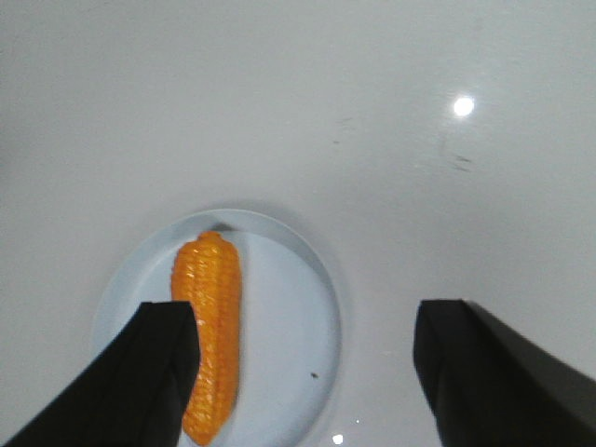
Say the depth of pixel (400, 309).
30.4 cm
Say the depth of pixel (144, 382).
8.2 cm
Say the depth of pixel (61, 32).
43.7 cm
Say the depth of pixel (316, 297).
31.6 cm
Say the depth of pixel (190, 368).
10.4 cm
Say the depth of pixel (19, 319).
37.0 cm
